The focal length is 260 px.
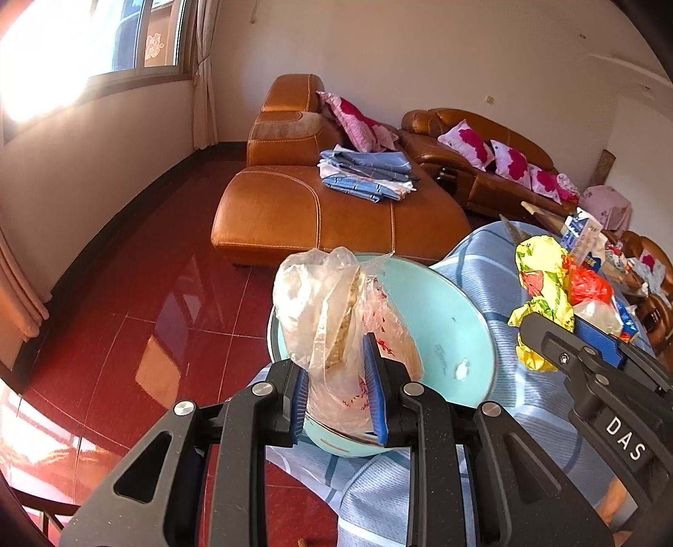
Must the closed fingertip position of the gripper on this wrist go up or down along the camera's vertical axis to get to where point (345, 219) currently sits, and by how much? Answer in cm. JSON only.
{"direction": "up", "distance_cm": 22.5}

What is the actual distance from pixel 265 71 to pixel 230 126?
2.190ft

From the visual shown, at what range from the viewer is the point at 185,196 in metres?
1.551

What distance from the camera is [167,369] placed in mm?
693

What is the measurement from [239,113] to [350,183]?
2007 mm

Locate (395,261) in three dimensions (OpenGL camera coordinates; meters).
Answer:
(0.070, 0.019, -0.306)

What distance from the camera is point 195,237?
4.009 feet

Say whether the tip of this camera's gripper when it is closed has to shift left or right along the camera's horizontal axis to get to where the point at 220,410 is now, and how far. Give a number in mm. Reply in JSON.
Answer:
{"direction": "left", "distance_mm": 38}

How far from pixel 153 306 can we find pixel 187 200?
953mm

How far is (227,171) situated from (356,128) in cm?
123.4

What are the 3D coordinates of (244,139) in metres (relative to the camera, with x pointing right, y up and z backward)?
(-0.945, 1.391, -2.263)

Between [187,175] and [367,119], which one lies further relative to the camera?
[187,175]

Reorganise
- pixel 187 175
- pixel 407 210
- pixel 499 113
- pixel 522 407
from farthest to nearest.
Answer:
pixel 499 113 → pixel 187 175 → pixel 407 210 → pixel 522 407

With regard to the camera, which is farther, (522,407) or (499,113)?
(499,113)

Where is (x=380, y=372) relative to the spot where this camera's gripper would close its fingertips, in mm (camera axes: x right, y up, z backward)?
(16, 1, 43)

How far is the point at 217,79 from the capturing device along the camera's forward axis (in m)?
1.775

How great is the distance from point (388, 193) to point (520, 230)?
1.832 feet

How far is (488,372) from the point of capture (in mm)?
203

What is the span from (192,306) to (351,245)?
0.654 m

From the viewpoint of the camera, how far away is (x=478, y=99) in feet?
6.497

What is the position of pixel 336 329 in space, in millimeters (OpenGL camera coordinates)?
(0, -20, -97)

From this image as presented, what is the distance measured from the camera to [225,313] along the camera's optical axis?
908mm

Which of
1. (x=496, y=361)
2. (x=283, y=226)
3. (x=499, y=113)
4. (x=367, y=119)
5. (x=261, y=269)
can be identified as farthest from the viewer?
(x=499, y=113)

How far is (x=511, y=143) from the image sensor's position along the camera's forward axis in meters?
1.981

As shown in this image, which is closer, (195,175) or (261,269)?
(261,269)

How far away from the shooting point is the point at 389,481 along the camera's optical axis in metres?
0.204

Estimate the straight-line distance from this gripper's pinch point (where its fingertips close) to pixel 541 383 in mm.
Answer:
206
